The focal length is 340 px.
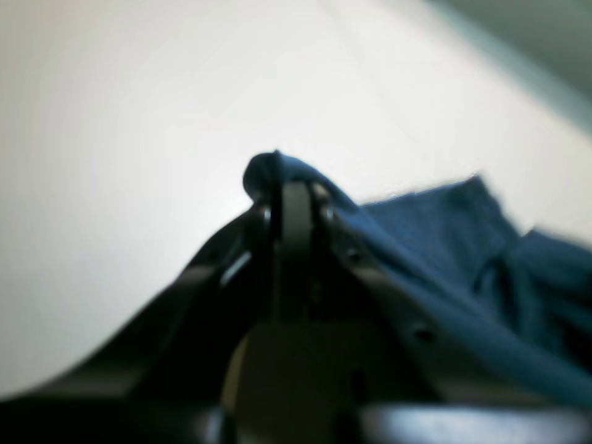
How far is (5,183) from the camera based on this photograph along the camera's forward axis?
0.686 ft

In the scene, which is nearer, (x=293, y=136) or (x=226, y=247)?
(x=226, y=247)

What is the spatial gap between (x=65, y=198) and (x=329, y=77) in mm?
288

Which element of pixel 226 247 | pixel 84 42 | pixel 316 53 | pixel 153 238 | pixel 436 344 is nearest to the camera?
pixel 436 344

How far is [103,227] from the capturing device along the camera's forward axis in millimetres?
217

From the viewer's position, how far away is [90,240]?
0.690ft

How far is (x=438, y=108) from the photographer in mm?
414

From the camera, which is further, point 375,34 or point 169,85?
point 375,34

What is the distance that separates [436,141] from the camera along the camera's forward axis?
0.38 meters

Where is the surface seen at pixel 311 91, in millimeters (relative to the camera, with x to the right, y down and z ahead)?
(16, -137, 355)

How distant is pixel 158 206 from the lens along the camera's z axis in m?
0.24

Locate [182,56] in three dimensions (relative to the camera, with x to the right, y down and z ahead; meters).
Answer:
(-0.111, -0.162, 0.324)

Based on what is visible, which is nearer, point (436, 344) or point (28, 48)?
point (436, 344)

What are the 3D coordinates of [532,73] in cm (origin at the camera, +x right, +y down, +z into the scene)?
(37.8, -23.8, 54.8)

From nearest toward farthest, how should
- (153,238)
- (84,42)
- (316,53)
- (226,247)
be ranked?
(226,247)
(153,238)
(84,42)
(316,53)

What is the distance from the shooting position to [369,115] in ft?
1.20

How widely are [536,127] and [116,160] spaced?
0.53 m

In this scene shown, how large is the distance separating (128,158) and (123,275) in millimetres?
94

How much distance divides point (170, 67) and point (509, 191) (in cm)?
37.8

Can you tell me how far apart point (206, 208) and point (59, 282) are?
103mm

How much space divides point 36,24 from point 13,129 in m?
0.13

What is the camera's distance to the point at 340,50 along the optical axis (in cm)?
40.8

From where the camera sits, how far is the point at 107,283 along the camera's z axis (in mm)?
200
